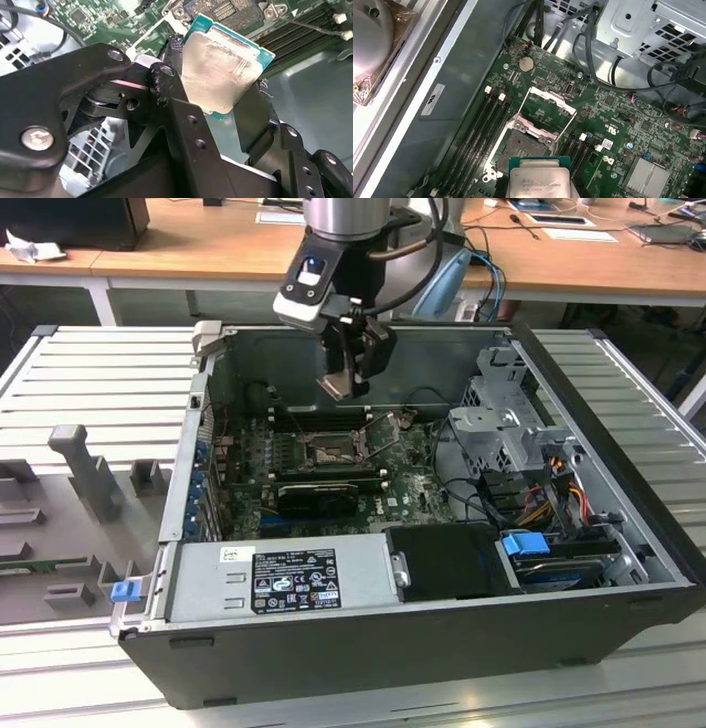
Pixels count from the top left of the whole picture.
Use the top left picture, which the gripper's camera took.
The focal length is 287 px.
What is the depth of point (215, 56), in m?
0.142
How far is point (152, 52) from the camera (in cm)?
29.7
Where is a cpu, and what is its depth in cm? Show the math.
Pixel: (219, 75)
Endpoints: (182, 50), (248, 88)
Apparent span = sqrt((248 - 182)**2 + (88 - 50)**2) = 76 px
True span ~ 4.1 cm
Distance = focal length * true span / apparent span = 287 * 4.1 / 76 = 15.5 cm
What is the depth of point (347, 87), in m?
0.246
